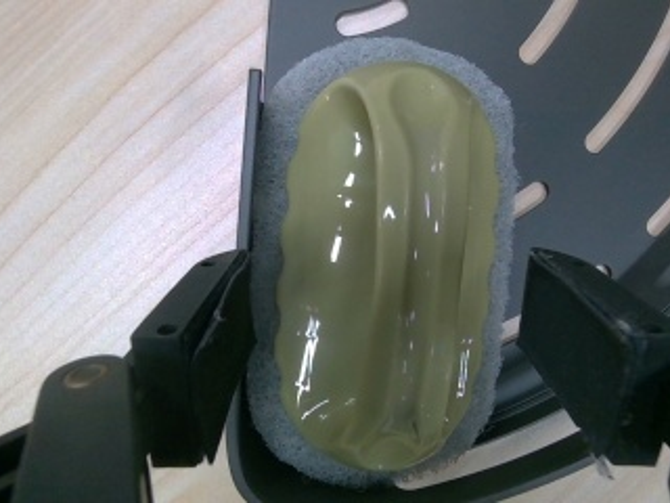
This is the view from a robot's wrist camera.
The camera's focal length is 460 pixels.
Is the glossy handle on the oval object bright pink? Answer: No, the glossy handle is olive green.
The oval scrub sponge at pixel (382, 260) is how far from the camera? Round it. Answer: 11 cm
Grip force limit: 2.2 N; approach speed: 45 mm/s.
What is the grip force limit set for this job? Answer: 2.2 N.
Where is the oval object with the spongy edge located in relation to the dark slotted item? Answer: On the dark slotted item.
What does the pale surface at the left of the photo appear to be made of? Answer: It appears to be made of light-coloured wood or a wood-effect material.
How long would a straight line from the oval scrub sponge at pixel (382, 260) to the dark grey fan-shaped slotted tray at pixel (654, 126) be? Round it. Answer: 13 cm
